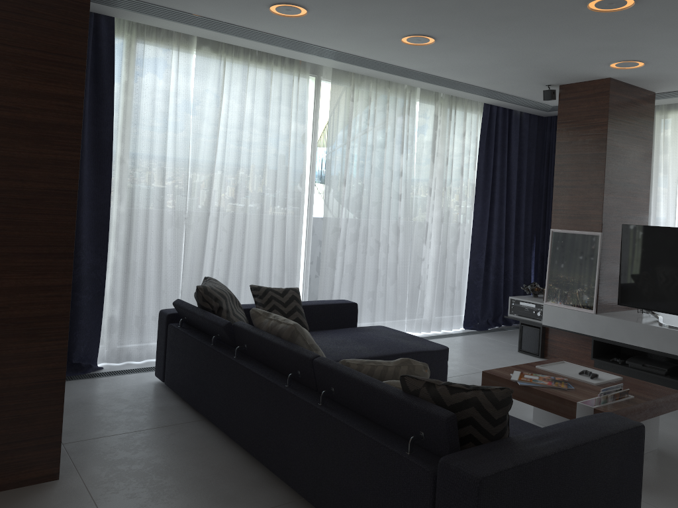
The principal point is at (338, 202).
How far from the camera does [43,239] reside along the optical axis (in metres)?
2.53

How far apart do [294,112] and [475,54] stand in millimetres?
1637

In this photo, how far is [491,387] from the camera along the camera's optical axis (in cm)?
207

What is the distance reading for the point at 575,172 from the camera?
528 cm

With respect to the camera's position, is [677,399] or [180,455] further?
[677,399]

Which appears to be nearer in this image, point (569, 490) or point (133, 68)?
point (569, 490)

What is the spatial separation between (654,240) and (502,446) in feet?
11.6

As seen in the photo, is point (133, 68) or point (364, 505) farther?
point (133, 68)

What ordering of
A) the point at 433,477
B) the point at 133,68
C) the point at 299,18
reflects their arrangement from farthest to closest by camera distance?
the point at 133,68, the point at 299,18, the point at 433,477

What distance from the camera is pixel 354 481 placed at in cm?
223

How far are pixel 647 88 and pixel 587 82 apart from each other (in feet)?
2.13

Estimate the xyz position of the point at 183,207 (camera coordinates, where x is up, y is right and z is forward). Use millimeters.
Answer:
(-44, -1236, 4655)

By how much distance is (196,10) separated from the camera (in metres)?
3.94

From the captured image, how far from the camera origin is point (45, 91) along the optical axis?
2.52 m

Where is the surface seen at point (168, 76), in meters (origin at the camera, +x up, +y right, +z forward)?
(0.97, -1.32, 4.51)

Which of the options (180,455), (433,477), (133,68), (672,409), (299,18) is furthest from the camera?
(133,68)

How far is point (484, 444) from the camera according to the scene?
2001 mm

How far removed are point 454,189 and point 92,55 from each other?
387 cm

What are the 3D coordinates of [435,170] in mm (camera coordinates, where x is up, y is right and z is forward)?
(335, 1021, 6201)

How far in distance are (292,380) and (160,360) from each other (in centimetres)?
156

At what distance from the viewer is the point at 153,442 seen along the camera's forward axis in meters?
3.05

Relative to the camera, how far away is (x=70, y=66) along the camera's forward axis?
8.45 feet

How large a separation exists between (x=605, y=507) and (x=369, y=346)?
82.2 inches
